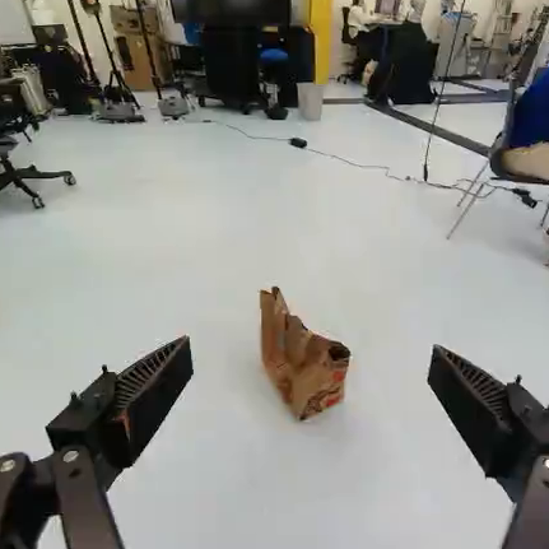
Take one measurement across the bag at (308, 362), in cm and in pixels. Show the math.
Physical span ≈ 43.5 cm
Edge pixels: (265, 290), (333, 404)
Span in pixels = sqrt((333 - 265)^2 + (404 - 290)^2) = 133 px
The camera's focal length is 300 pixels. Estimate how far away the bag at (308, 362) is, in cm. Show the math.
Distance = focal length * physical span / span in pixels = 300 * 43.5 / 133 = 98.1 cm
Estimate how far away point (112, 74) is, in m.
3.89
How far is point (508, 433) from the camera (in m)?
0.11
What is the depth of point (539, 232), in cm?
197.5
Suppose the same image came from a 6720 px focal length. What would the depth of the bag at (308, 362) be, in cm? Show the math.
Distance = focal length * physical span / span in pixels = 6720 * 43.5 / 133 = 2197.9 cm
